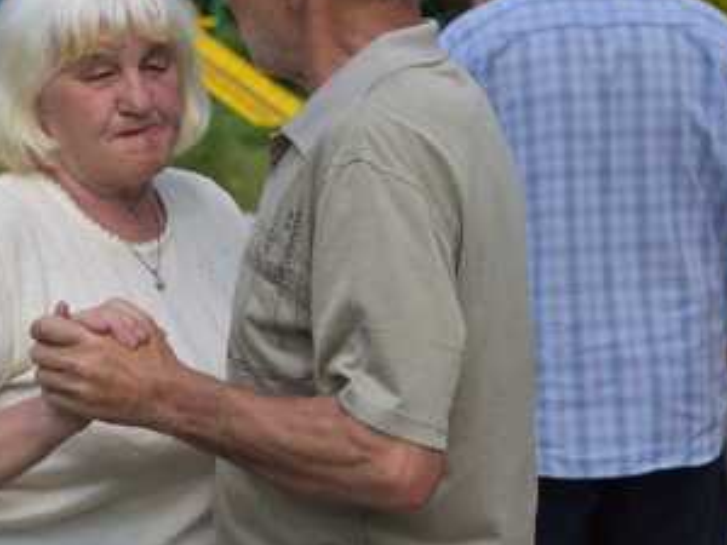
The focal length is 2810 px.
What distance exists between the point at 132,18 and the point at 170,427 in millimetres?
608

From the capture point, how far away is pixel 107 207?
3.35 meters

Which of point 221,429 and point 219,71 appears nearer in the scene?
point 221,429

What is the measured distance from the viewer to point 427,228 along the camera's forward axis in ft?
9.38

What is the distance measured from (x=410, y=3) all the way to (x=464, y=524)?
58cm

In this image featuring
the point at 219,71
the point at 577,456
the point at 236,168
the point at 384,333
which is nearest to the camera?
the point at 384,333

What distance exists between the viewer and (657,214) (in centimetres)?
484

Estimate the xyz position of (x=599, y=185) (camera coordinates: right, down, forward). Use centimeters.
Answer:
(41, -15, 485)

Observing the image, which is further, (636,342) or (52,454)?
(636,342)

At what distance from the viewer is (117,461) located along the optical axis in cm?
324

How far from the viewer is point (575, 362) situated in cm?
483

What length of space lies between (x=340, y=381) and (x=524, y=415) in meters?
0.29

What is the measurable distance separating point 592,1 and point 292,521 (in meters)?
2.09

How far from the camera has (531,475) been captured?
3.11m

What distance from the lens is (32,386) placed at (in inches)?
126

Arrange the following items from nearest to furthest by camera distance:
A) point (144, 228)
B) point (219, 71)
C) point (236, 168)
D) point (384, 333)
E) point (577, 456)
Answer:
point (384, 333) < point (144, 228) < point (577, 456) < point (236, 168) < point (219, 71)

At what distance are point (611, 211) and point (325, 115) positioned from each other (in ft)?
6.29

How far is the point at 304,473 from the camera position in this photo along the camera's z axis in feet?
9.37

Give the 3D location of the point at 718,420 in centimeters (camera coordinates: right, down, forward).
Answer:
(62, 26, 494)

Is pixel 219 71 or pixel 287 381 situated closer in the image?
pixel 287 381

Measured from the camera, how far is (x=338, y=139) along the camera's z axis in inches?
114

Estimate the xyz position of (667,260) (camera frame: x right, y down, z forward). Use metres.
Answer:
(0.52, -0.02, 4.84)

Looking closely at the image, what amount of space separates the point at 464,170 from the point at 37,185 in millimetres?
610
